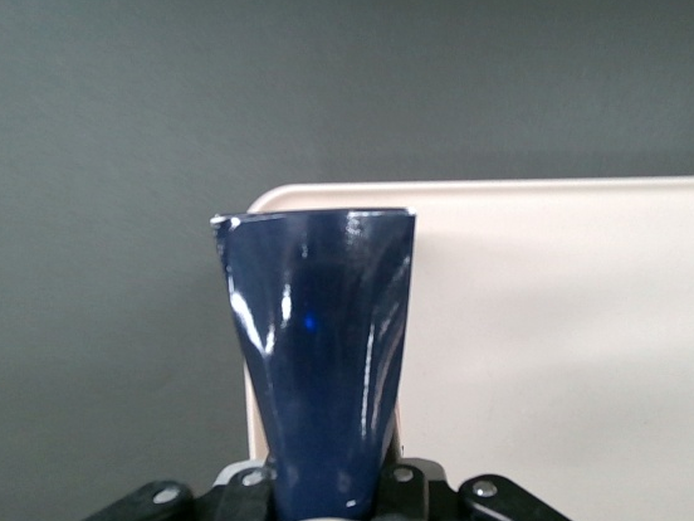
**Question:** Which is closer: the cookie box at (323, 368), point (93, 96)?
**Answer:** The cookie box at (323, 368).

**Question:** Could you estimate how far point (50, 515) is from the camera?
**Answer:** 28.4 centimetres.

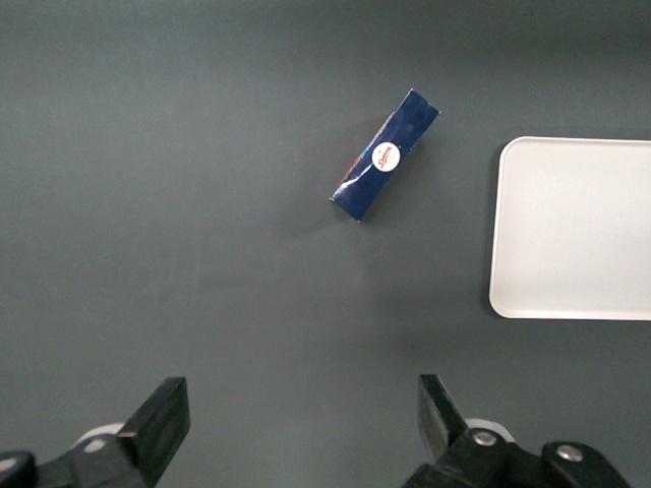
**Question:** Which is closer: the narrow navy-blue cookie box at (386, 168), the pale pinkish-white rectangular tray at (572, 228)?
**Answer:** The narrow navy-blue cookie box.

**Question:** Could you estimate how far point (127, 156) is from the camera?
**Answer:** 55.2 centimetres.

